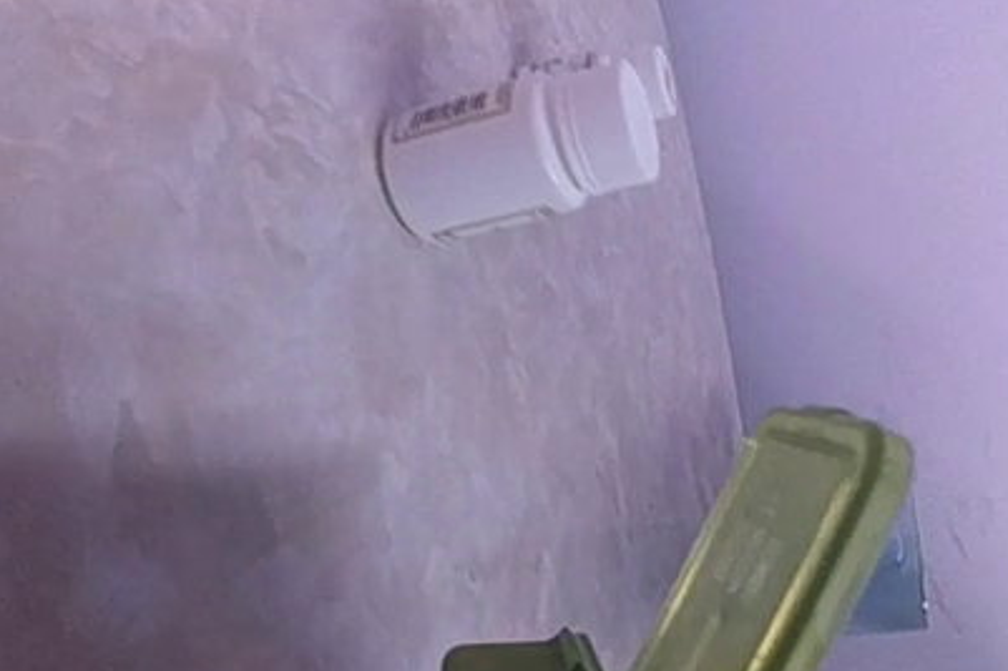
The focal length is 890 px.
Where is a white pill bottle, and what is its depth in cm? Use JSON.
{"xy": [506, 154], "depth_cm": 18.6}
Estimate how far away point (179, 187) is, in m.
0.137
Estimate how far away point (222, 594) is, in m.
0.134
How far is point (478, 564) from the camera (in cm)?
21.7
